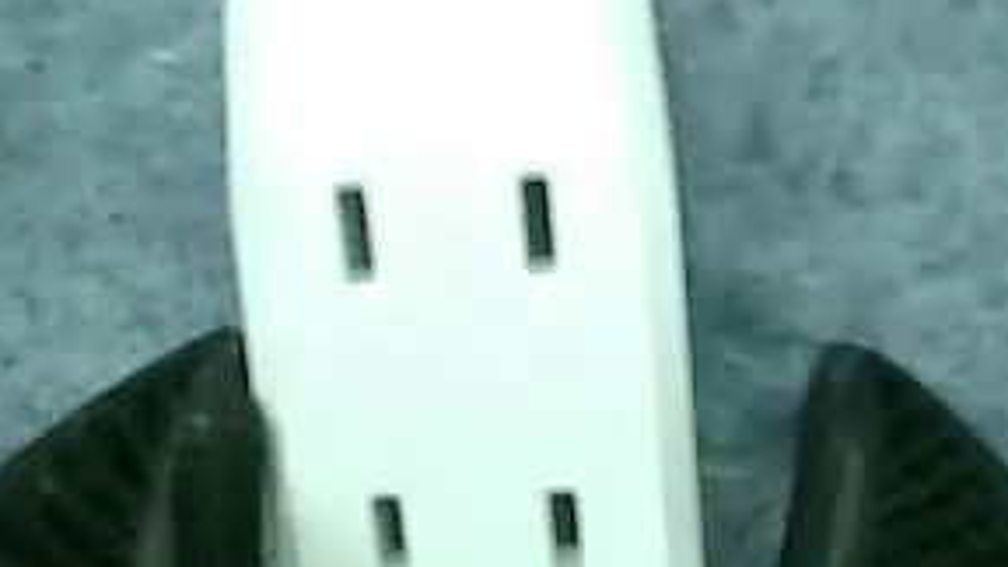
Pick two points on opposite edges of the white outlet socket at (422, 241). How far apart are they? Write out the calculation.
True size ≈ 3.0 cm
Edge pixels: (234, 262), (676, 215)
Apparent size = √((676 - 234)² + (262 - 215)²) = 444 px
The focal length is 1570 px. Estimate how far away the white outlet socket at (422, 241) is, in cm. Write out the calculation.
Depth = focal length · true size / apparent size = 1570 · 3.0 / 444 = 10.6 cm
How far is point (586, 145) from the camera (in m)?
0.10
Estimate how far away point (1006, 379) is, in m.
0.12
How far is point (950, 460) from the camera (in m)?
0.11
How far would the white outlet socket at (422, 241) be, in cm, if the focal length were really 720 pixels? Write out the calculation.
Depth = focal length · true size / apparent size = 720 · 3.0 / 444 = 4.9 cm
